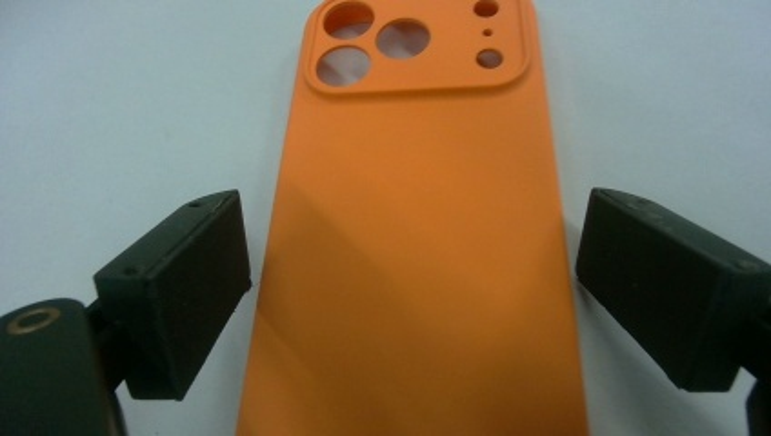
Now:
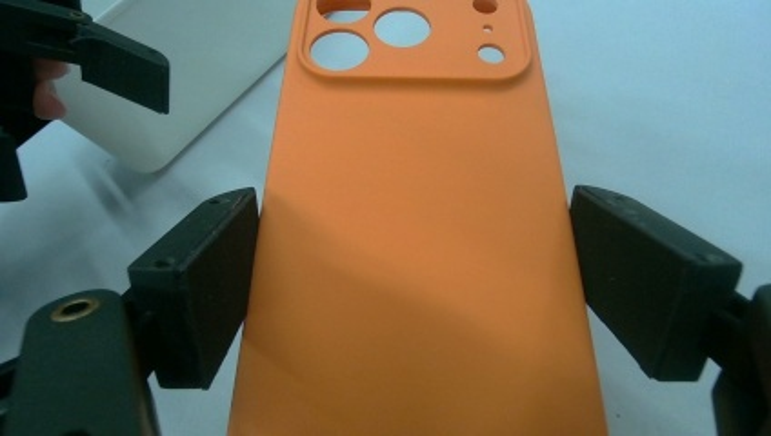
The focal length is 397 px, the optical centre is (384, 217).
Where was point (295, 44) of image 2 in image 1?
moved
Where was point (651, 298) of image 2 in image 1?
on the gripper
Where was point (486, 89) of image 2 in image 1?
moved
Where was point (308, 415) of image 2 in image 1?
moved
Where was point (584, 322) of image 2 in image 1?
moved
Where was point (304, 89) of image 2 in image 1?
moved
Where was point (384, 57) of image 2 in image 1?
moved
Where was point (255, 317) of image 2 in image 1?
moved
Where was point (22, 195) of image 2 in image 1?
moved
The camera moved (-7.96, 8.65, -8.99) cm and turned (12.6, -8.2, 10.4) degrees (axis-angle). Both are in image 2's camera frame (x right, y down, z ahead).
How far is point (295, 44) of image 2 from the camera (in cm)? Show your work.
Match in image 1: it moved, so can't triangulate
Depth ≈ 10.7 cm
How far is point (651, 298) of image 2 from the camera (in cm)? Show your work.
Match in image 1: it moves with the camera, so can't triangulate
Depth ≈ 6.8 cm
